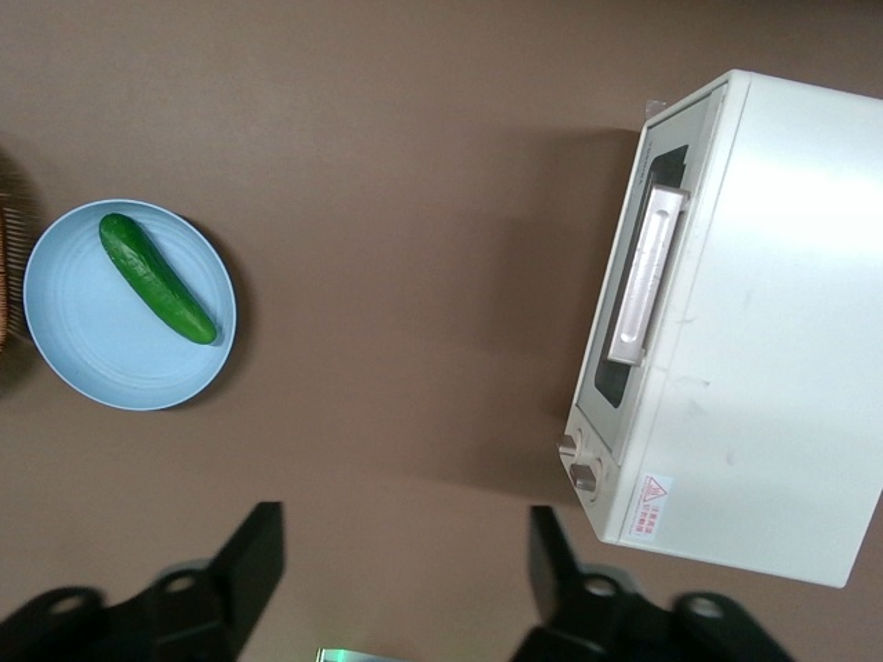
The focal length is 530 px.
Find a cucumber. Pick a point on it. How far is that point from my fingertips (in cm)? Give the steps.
Where the fingertips would meet: at (414, 514), depth ≈ 15.5 cm
Cucumber: at (157, 277), depth ≈ 54.5 cm
Ahead = object depth − fingertip depth = 54.5 − 15.5 = 39.0 cm
Right of the fingertips ≈ -28.9 cm
Down from the fingertips ≈ -10.9 cm
Total distance = √(ahead² + right² + down²) = √(39.0² + (-28.9)² + (-10.9)²) = 49.7 cm
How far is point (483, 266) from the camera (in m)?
0.581
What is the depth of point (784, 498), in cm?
40.5
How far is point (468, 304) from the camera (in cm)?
58.8
